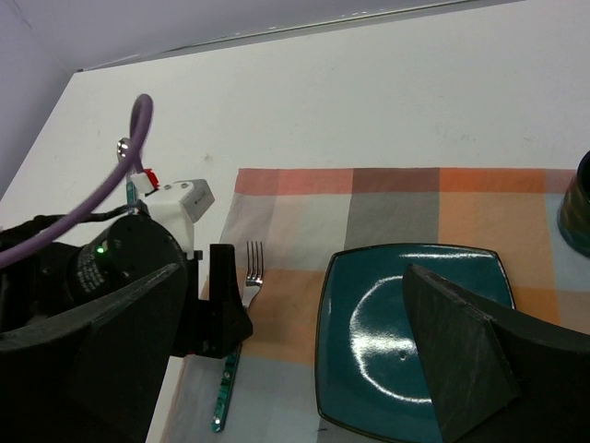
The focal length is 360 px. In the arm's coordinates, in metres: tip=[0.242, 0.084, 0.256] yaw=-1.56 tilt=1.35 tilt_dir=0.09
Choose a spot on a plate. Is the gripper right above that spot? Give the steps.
Plate: pixel (369, 323)
Spot straight below the gripper: (376, 350)
Gap right in the image ~ -0.005 m
Gap up in the image ~ 0.027 m
Image right, in the arm's axes = (cos(yaw), sin(yaw)) = (cos(-1.56), sin(-1.56)) = (0.011, -1.000)
Image up, in the arm's axes = (-sin(yaw), cos(yaw)) = (1.000, 0.011)
Move = gap right * image right + gap up * image up = -0.005 * (0.011, -1.000) + 0.027 * (1.000, 0.011) = (0.027, 0.005) m
Goal = tip + move = (0.242, 0.084) + (0.027, 0.005) = (0.269, 0.089) m
Distance to move = sqrt(0.027**2 + 0.005**2) = 0.027 m
Lined up (within 0.02 m)? 0.027 >= 0.02, so no
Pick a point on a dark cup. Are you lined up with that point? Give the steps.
Dark cup: pixel (579, 214)
Spot straight below the gripper: (376, 350)
Gap right in the image ~ 0.188 m
Gap up in the image ~ 0.097 m
Image right, in the arm's axes = (cos(yaw), sin(yaw)) = (cos(-1.56), sin(-1.56)) = (0.011, -1.000)
Image up, in the arm's axes = (-sin(yaw), cos(yaw)) = (1.000, 0.011)
Move = gap right * image right + gap up * image up = 0.188 * (0.011, -1.000) + 0.097 * (1.000, 0.011) = (0.099, -0.187) m
Goal = tip + move = (0.242, 0.084) + (0.099, -0.187) = (0.341, -0.103) m
Distance to move = sqrt(0.099**2 + (-0.187)**2) = 0.212 m
Lined up (within 0.02 m)? 0.212 >= 0.02, so no
